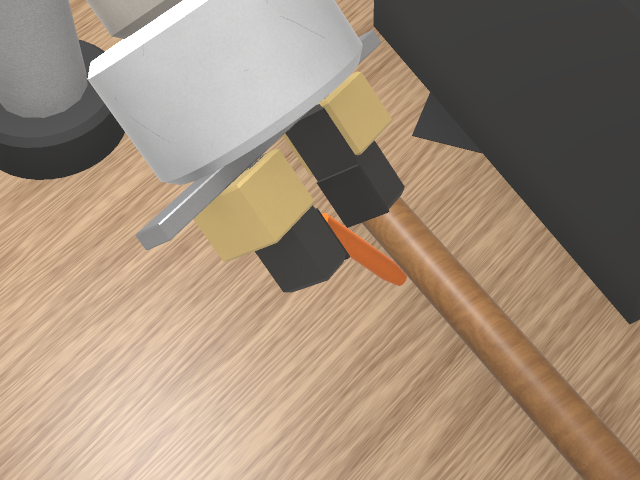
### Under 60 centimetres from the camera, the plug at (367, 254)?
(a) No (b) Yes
(b) Yes

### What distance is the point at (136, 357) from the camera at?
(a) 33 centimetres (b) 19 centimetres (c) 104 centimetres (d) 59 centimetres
(d) 59 centimetres

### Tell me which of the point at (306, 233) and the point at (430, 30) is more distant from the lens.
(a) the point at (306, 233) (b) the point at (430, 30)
(b) the point at (430, 30)

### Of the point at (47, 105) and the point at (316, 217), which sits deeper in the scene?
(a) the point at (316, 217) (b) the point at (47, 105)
(b) the point at (47, 105)

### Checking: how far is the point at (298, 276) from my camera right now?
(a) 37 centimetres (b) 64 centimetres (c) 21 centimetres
(a) 37 centimetres

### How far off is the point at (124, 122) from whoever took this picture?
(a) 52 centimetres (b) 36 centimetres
(b) 36 centimetres

